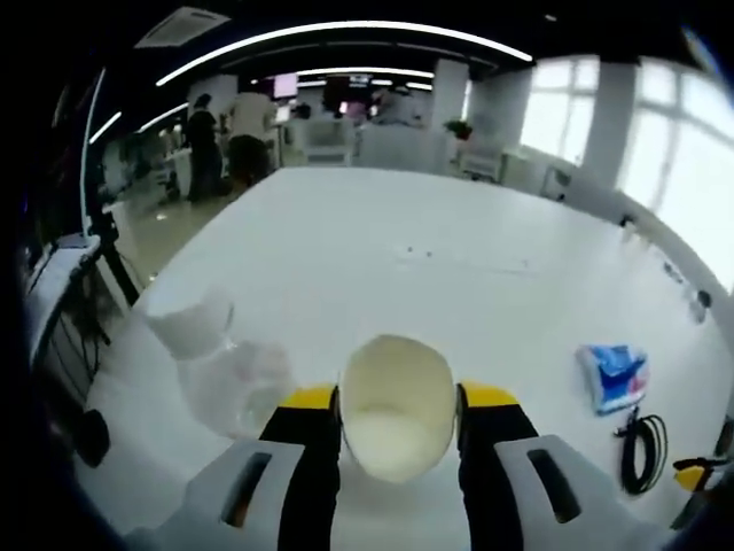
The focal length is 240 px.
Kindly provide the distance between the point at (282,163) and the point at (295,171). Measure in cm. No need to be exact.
281 centimetres

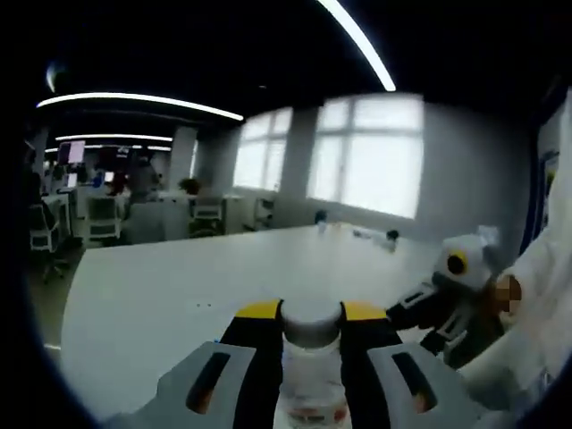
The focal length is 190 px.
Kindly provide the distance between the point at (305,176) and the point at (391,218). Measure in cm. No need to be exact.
156 centimetres

